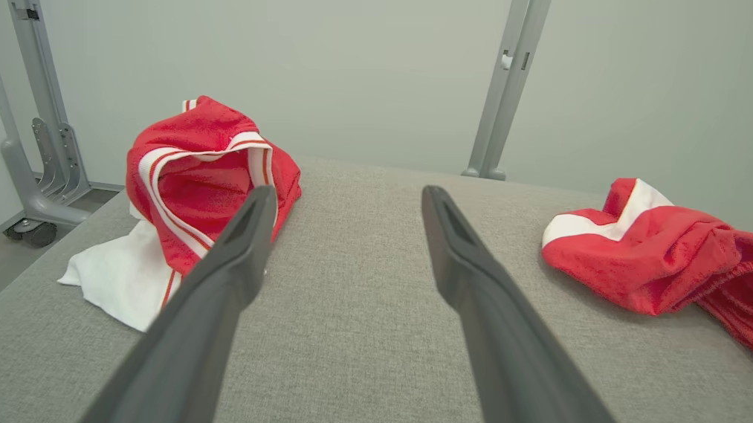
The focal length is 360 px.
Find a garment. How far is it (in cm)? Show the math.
Pixel: (201, 156)
Edges: (127, 323), (246, 117)
Size in pixels = sqrt((246 - 127)**2 + (323 - 117)**2) = 238 px
Real size ~ 18.1 cm
Distance = focal length * real size / size in pixels = 360 * 18.1 / 238 = 27.4 cm
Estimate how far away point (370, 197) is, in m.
0.425
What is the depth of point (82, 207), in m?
0.923
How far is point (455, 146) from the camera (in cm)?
81.0
